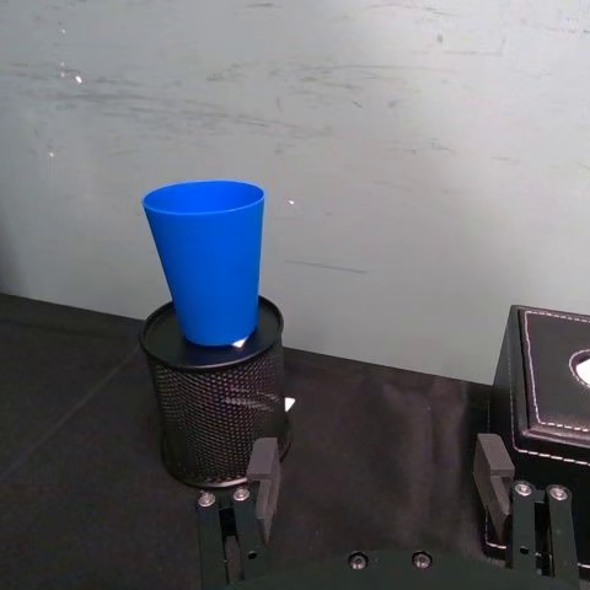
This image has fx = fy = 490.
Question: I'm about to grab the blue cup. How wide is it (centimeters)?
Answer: 5.0 cm

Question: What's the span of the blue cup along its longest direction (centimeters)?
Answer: 9.4 cm

